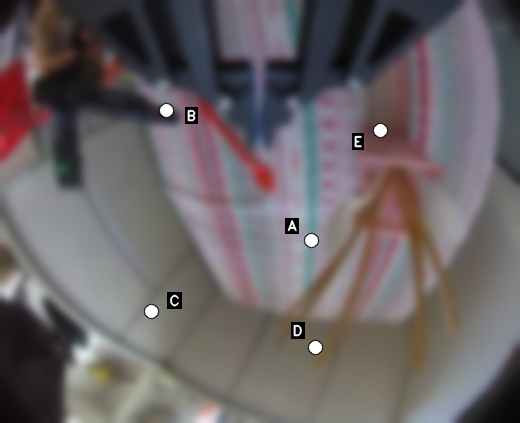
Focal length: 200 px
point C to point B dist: 913 millimeters
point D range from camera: 732 millimeters
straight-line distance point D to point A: 781 millimeters
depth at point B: 200 millimeters
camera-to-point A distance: 345 millimeters
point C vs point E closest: point E
